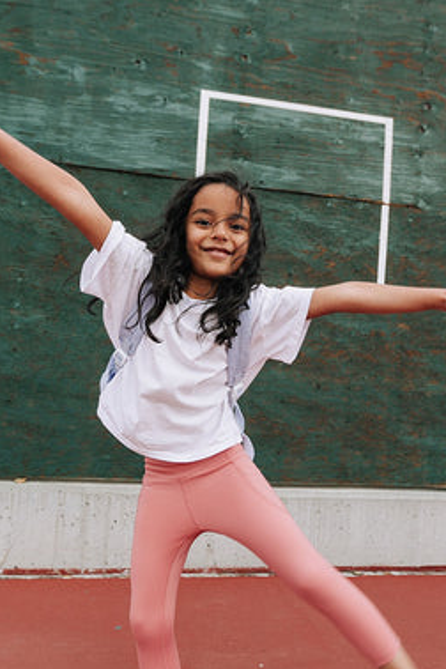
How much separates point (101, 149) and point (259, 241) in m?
2.29

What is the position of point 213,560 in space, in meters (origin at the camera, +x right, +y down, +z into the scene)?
(-0.05, 1.26, 3.71)

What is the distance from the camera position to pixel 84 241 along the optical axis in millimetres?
3936

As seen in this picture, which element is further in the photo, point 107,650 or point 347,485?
point 347,485

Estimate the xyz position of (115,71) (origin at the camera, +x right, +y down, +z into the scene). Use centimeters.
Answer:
(-61, -151, 401)

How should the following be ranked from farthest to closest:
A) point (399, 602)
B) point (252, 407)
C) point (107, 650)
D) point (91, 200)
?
point (252, 407), point (399, 602), point (107, 650), point (91, 200)

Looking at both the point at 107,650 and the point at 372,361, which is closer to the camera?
the point at 107,650

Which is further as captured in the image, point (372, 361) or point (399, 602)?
point (372, 361)

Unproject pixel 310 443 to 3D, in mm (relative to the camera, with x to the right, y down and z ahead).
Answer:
(535, 665, 4076)

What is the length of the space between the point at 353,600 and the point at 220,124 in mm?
3136

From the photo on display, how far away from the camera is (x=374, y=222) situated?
423 cm

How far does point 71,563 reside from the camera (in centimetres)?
362

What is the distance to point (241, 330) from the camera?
73.2 inches

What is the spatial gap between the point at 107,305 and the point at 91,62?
8.67 feet

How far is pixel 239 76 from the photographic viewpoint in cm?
413

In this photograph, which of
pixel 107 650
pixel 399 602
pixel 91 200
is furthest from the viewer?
pixel 399 602

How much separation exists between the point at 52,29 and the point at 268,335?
2889 mm

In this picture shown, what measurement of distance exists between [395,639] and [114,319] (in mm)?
1091

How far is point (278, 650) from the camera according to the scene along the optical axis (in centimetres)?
277

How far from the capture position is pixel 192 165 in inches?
160

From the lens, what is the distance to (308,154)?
418cm

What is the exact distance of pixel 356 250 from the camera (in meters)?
4.19

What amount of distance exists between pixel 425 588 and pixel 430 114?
291 cm
